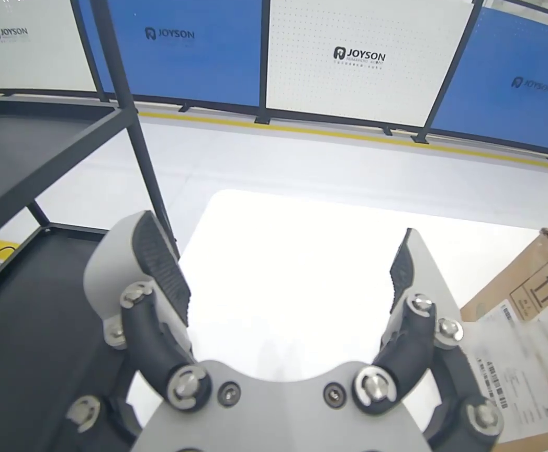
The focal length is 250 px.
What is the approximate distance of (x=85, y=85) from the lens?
6.934ft

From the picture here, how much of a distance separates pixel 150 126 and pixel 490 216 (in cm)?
253.4

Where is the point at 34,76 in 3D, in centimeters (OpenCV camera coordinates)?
(-209.8, -130.2, 204.4)

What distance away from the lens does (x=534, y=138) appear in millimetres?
2060

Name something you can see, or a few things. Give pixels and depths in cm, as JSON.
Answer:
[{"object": "white labels", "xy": [517, 362], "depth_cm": 18.2}, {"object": "black metal shelf rack", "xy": [18, 151], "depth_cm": 32.4}]

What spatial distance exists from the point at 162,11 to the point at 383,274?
8.061 feet

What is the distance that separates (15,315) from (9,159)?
0.396 meters

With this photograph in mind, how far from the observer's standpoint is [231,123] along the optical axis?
214.7 centimetres

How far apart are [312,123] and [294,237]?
6.997 feet

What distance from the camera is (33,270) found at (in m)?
0.594

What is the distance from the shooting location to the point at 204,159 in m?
1.697

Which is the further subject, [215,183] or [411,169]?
[411,169]

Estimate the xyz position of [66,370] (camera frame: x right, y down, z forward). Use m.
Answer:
(-0.376, 0.261, 0.445)

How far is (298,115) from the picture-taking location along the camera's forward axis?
2217 millimetres

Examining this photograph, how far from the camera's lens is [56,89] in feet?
6.991

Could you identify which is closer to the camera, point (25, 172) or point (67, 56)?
point (25, 172)

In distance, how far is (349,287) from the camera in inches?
12.76

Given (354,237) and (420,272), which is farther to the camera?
(354,237)
